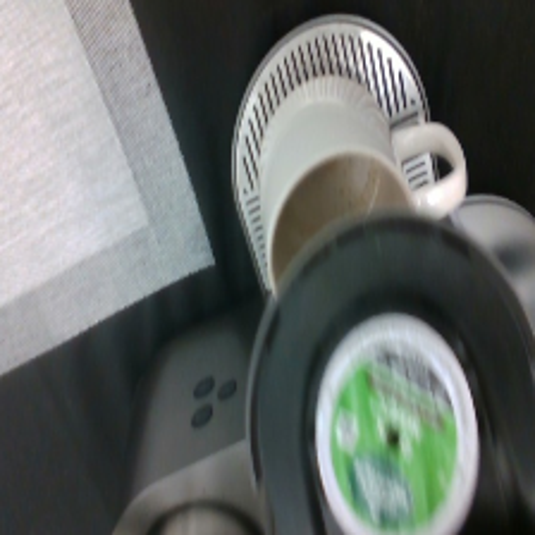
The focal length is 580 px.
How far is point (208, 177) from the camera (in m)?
0.464
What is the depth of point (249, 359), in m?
0.436
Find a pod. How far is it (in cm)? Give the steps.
Pixel: (400, 423)
Opposite edges: (316, 425), (476, 425)
Apparent span = 476 - 316 = 160 px
Actual span ~ 4.9 cm
Distance from the camera = focal length * actual span / apparent span = 580 * 4.9 / 160 = 17.8 cm
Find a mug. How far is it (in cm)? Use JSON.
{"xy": [345, 168], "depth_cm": 43.8}
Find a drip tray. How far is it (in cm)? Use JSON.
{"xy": [345, 53], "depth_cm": 41.3}
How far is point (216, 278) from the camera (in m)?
0.493
